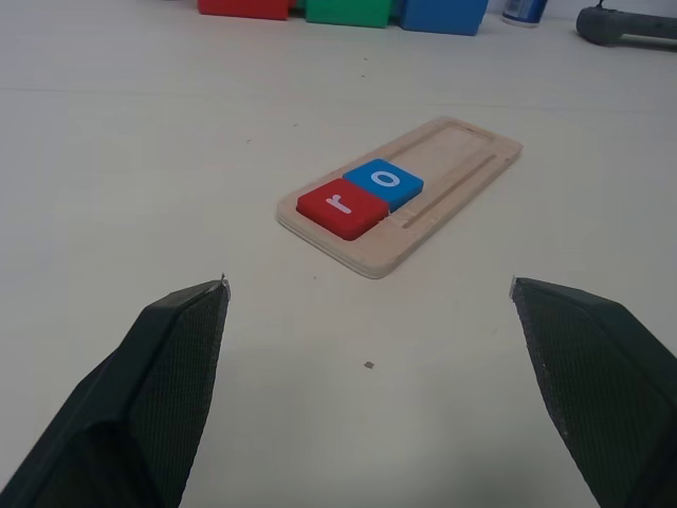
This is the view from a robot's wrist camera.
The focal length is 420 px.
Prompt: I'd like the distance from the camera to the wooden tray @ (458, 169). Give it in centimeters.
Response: I'd estimate 25.6 centimeters.

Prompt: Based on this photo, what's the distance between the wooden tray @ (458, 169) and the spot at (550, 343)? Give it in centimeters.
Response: I get 18.7 centimeters.

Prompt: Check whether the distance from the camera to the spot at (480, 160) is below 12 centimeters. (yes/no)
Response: no

